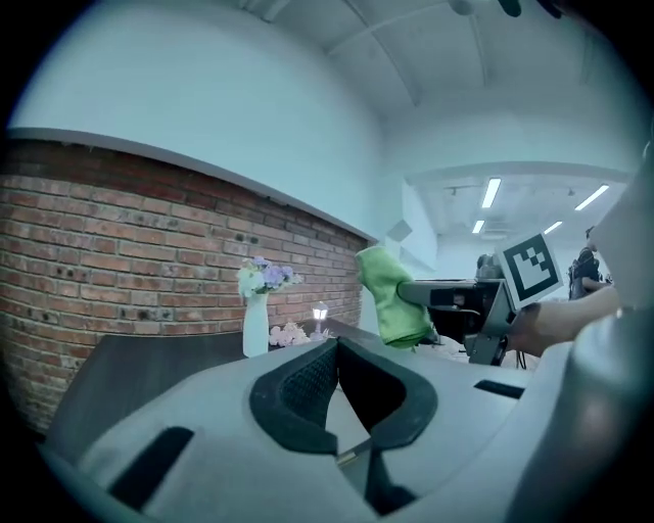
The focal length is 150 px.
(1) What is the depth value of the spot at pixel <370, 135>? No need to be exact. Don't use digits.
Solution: one hundred twenty-nine centimetres
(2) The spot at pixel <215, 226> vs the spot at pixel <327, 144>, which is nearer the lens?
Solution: the spot at pixel <215, 226>
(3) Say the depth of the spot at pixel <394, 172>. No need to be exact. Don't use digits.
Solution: one hundred thirty-eight centimetres
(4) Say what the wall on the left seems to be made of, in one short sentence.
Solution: The wall seems to be made of reddish bricks.
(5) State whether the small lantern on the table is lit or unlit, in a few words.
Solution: lit
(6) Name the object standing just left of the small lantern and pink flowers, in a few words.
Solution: a white vase of flowers
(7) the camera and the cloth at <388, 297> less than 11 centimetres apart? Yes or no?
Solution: no
